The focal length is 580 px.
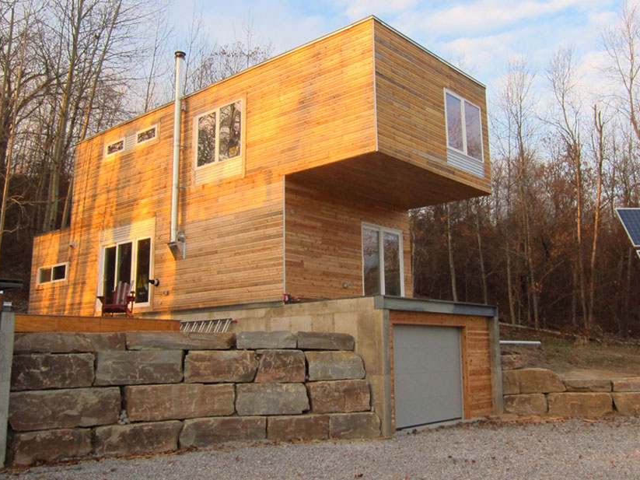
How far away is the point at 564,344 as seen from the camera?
16977 mm

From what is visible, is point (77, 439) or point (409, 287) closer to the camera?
point (77, 439)

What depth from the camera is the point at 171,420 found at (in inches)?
265

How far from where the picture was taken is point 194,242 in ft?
36.8

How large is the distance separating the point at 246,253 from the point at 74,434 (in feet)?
15.5

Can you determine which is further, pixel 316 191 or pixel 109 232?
pixel 109 232

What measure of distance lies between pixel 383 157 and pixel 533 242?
1503 cm

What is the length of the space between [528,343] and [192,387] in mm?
7501

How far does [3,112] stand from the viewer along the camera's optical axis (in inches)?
606

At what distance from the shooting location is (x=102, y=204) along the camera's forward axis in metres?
13.2

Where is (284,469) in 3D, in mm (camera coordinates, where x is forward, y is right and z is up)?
(5915, -365, -2347)

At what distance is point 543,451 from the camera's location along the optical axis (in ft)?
23.0

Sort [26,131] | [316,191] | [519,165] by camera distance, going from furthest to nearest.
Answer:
[519,165] → [26,131] → [316,191]

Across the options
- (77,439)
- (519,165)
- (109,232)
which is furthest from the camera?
(519,165)

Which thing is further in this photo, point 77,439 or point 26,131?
point 26,131

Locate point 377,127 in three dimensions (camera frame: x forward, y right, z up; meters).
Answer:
(8.90, 0.89, 1.74)

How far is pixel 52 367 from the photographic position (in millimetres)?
6186

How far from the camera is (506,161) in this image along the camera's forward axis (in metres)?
24.4

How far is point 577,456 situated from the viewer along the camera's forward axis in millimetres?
6766

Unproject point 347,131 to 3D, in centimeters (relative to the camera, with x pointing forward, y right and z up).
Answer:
(921, 44, 174)

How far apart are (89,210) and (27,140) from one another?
360 inches

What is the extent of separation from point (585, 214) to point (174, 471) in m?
20.7

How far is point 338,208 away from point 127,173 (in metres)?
5.01
